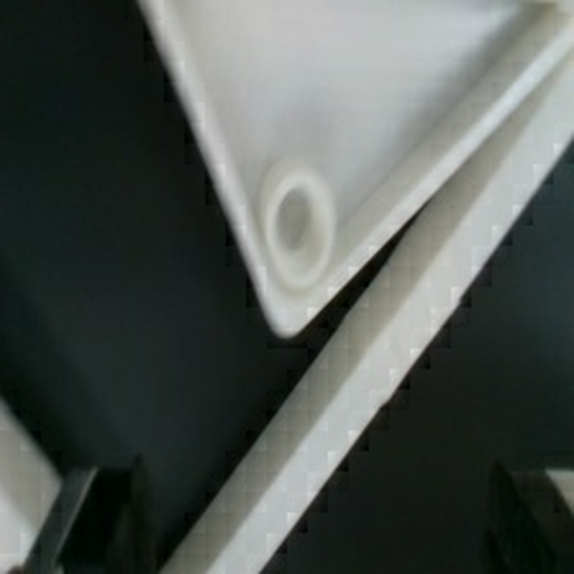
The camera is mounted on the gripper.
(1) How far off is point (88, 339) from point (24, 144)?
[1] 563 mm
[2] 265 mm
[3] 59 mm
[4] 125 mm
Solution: 3
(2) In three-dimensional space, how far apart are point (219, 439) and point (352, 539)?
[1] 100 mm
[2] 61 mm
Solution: 1
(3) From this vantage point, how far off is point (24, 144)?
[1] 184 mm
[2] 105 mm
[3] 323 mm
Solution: 1
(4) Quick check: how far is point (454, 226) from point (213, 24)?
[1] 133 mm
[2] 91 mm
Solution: 1
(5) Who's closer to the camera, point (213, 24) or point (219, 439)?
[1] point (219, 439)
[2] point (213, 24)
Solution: 2
